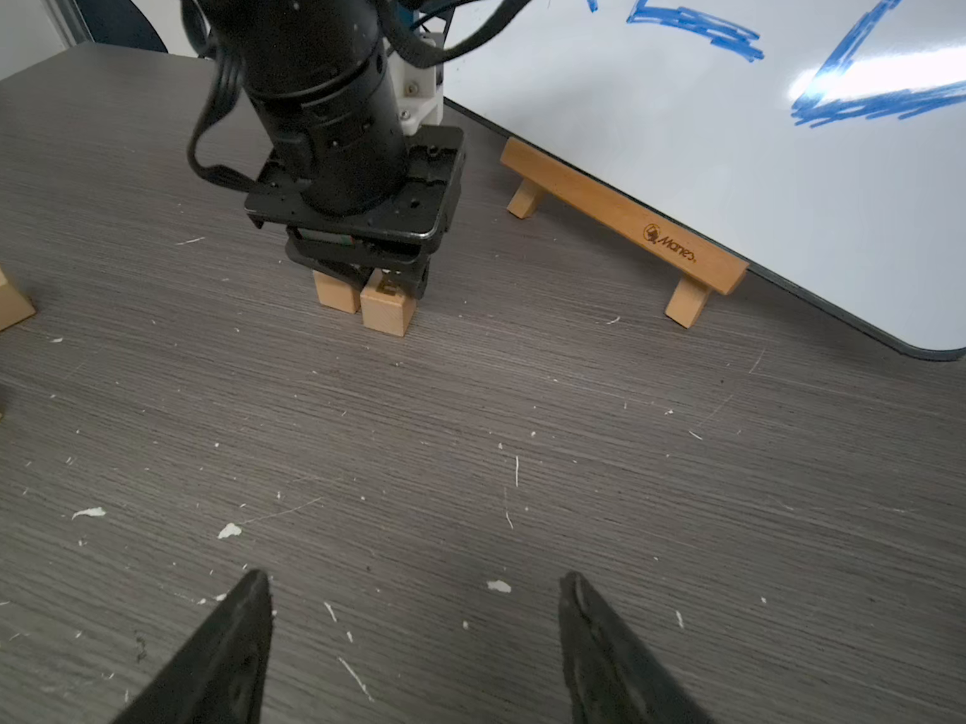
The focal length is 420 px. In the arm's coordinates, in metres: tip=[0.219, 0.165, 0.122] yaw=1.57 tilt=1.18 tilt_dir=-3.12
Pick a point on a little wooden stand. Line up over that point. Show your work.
Little wooden stand: pixel (713, 270)
Where the gripper would land: (444, 663)
Gap right in the image ≈ 0.165 m
Gap up in the image ≈ 0.178 m
Image right, in the arm's axes = (cos(yaw), sin(yaw)) = (cos(1.57), sin(1.57)) = (0.001, 1.000)
Image up, in the arm's axes = (-sin(yaw), cos(yaw)) = (-1.000, 0.001)
Move = gap right * image right + gap up * image up = 0.165 * (0.001, 1.000) + 0.178 * (-1.000, 0.001) = (-0.178, 0.165) m
Target = tip + move = (0.219, 0.165) + (-0.178, 0.165) = (0.041, 0.330) m
Length of the move = sqrt((-0.178)^2 + 0.165^2) = 0.243 m
Lined up before moving (within 0.02 m)? 0.243 >= 0.02, so no
